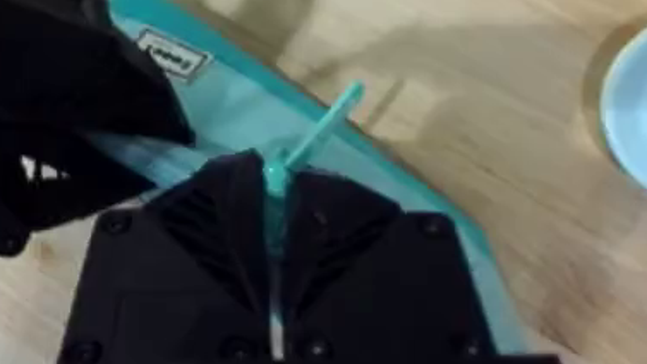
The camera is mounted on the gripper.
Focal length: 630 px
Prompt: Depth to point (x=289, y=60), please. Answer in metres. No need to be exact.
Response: About 0.29 m.

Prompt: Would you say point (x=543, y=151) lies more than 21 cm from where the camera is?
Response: yes

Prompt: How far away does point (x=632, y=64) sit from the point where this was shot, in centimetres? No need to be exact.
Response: Looks like 27 cm.

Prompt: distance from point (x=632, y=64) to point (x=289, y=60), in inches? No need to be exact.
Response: It comes to 6 in.

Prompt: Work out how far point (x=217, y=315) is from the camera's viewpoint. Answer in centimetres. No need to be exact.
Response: Estimated at 12 cm.

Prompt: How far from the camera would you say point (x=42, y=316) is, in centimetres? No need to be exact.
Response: Close to 32 cm.

